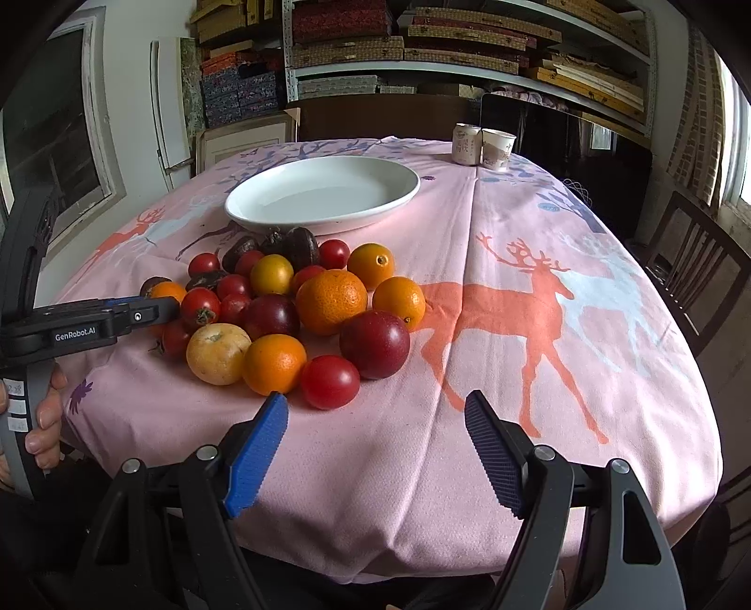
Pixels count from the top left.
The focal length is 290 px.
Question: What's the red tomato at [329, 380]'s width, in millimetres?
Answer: ~32 millimetres.

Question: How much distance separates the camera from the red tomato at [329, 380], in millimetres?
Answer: ~143 millimetres.

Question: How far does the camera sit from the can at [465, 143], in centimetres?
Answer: ~50.4 centimetres.

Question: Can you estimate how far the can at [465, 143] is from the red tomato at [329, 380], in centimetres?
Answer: ~57.8 centimetres.

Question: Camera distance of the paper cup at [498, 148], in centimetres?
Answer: ~48.0 centimetres.

